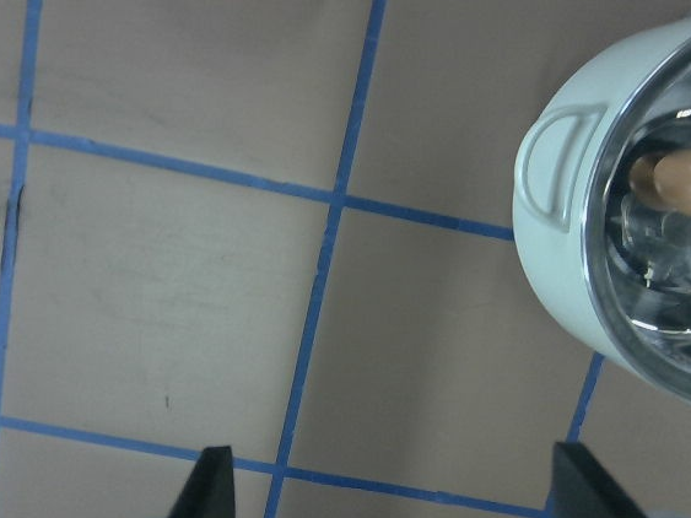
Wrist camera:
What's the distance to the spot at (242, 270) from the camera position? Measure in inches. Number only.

17.6

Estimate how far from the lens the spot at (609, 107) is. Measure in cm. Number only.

31.0

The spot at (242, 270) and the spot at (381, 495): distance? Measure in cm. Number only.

22.9

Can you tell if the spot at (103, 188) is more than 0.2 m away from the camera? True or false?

true

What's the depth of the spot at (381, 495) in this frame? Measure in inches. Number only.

19.4

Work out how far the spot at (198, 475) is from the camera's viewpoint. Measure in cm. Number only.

13.1

